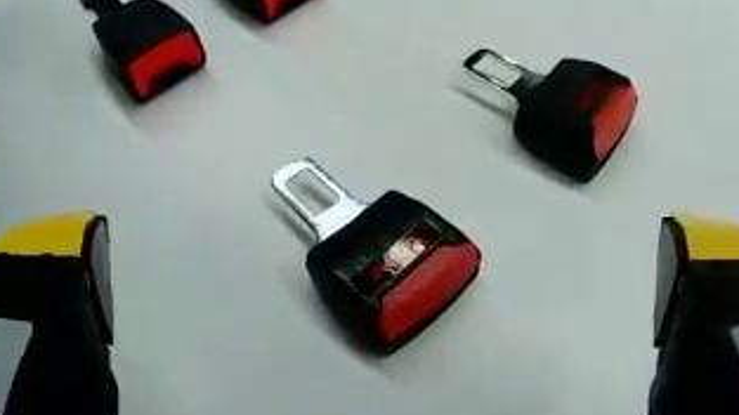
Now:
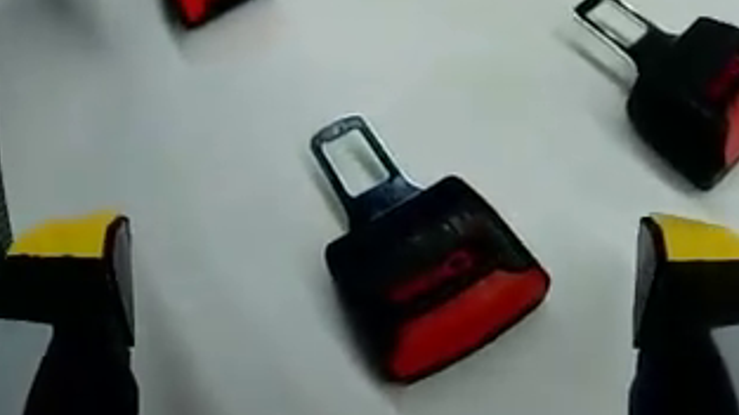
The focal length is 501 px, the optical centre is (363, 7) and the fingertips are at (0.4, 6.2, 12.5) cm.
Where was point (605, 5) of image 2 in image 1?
[487, 59]
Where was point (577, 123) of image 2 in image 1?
[475, 147]
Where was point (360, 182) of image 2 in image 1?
[317, 209]
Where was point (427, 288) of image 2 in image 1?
[392, 268]
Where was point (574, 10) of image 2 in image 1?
[463, 65]
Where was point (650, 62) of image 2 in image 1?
[527, 95]
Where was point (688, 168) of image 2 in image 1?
[568, 168]
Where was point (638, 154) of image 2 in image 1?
[525, 163]
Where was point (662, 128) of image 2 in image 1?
[542, 141]
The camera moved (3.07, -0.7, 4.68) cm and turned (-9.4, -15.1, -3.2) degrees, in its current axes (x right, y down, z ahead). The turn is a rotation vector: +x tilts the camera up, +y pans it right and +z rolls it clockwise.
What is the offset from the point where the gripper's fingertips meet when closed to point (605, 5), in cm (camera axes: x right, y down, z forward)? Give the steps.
Same point in image 1: (487, 59)
Lens distortion: too large to triangulate
Depth by eye ~ 19.2 cm
Right of the camera ~ 10.1 cm
Down from the camera ~ -0.1 cm
Offset = (right, down, depth) - fingertips = (10.1, -0.1, 19.2) - (0.4, 6.2, 12.5) = (9.7, -6.3, 6.7) cm
Between the fingers? no
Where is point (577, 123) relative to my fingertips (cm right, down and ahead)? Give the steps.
Same point in image 1: (475, 147)
Lens distortion: large, but it has little effect on this depth
With the camera's turn undone = (475, 147) rotated by (9.4, 15.1, 3.2) degrees = (613, 81)
Disparity in y = 81 - 123 = -42 px
Pixels from centre = 81 - 7 = 74 px
Depth = (focal length * move down - pixels from centre * move ahead) / disparity = (501 * (-0.7) - 74 * 4.68) / (-42) = (-350.7 - 346.32) / (-42) = -697.02 / (-42) = 16.6 cm
Right of the camera ~ 7.7 cm
Down from the camera ~ 4.2 cm
Offset = (right, down, depth) - fingertips = (7.7, 4.2, 16.6) - (0.4, 6.2, 12.5) = (7.3, -2.0, 4.1) cm
Between the fingers? no
